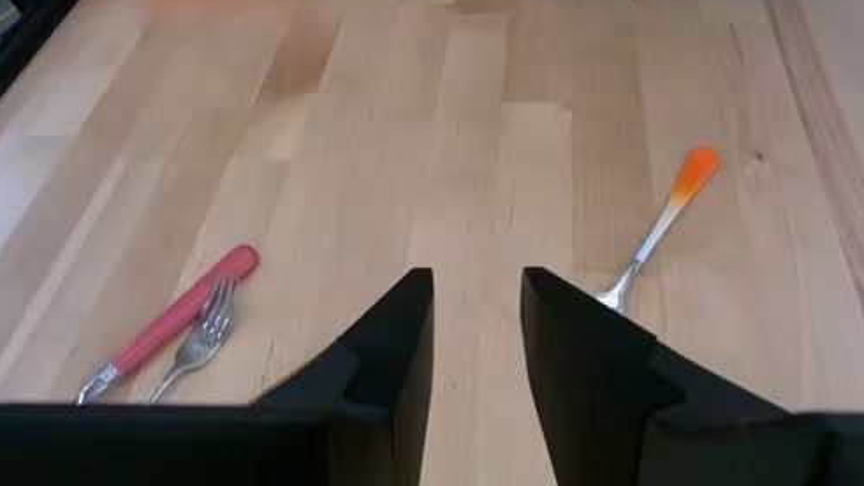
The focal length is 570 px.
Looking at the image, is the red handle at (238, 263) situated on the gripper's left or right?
Left.
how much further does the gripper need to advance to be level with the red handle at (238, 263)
8.3 in.
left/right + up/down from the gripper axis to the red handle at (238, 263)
4.8 in to the left, 4.1 in down.
